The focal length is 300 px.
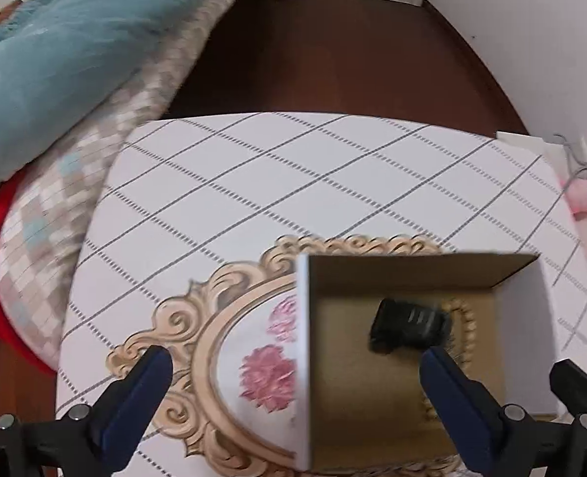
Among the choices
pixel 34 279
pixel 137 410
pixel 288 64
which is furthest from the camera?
pixel 288 64

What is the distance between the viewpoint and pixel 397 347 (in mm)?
204

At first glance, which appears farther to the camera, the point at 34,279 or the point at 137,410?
the point at 34,279

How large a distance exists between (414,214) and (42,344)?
40.2 cm

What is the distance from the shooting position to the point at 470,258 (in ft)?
0.569

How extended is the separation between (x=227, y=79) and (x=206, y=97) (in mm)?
131

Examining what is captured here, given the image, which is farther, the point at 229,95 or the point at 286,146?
the point at 229,95

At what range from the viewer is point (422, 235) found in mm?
252

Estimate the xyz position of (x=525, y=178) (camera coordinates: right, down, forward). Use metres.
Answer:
(0.285, -0.080, 0.288)

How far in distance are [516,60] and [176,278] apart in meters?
1.400

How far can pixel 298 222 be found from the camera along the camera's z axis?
257 mm

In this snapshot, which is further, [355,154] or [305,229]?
[355,154]

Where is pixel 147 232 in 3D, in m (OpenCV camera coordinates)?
(-0.133, -0.007, 0.255)

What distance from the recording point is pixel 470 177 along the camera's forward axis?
28.3 centimetres

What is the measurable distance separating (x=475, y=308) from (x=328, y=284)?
13.3 cm

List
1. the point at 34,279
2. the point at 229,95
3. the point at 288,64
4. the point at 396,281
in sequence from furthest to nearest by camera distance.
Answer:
the point at 288,64, the point at 229,95, the point at 34,279, the point at 396,281

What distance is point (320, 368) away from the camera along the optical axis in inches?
7.96

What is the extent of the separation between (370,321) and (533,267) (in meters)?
0.135

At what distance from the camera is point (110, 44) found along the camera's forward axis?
27.5cm

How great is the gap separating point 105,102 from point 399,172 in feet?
1.252

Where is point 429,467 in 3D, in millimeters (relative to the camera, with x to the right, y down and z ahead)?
(104, 173, 164)

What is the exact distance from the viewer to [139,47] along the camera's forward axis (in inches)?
12.88

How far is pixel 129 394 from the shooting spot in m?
0.071
